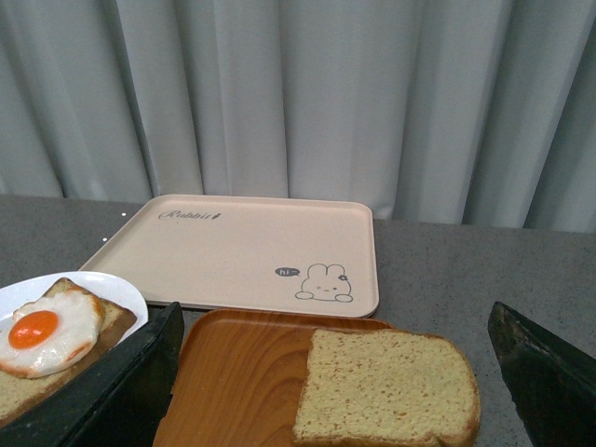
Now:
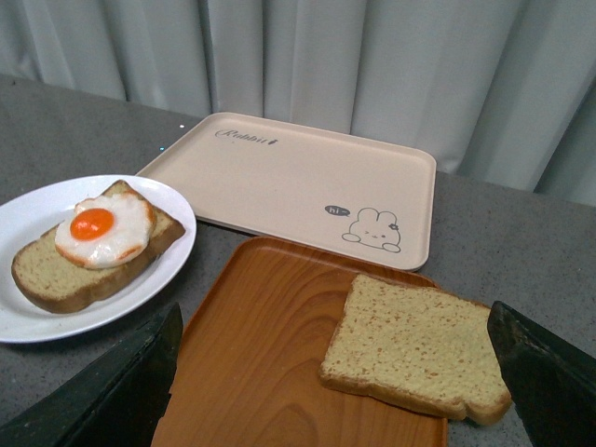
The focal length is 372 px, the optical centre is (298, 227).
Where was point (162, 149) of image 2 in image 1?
[105, 240]
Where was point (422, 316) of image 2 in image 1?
[382, 358]
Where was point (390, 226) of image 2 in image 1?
[340, 278]
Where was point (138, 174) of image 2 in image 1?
[81, 269]
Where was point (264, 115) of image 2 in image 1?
[204, 191]
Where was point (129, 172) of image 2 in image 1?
[72, 268]
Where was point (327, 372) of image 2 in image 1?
[299, 435]
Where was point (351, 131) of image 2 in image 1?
[289, 195]
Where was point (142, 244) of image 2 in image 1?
[92, 340]
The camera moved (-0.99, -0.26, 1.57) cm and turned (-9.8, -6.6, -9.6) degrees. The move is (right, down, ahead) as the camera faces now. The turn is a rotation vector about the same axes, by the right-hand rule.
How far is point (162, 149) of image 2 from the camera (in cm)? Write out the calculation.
Match in image 1: (105, 240)
Lens distortion: small
With the camera's turn undone = (105, 240) rotated by (9.8, 6.6, 9.6) degrees = (160, 149)
Shift in x = 160 − 162 = -2 px, too small to triangulate
Estimated depth ≈ 57.0 cm
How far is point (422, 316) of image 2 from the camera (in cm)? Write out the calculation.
Match in image 1: (382, 358)
Lens distortion: small
With the camera's turn undone = (382, 358) rotated by (9.8, 6.6, 9.6) degrees = (405, 308)
Shift in x = 405 − 422 = -17 px
Pixels from centre = 405 − 298 = 107 px
Depth = (focal length × move right − pixels from centre × move ahead) / shift = (372 × (-0.99) − 107 × 1.57) / (-17) = (-368.28 − 167.99) / (-17) = -536.27 / (-17) = 31.5 cm
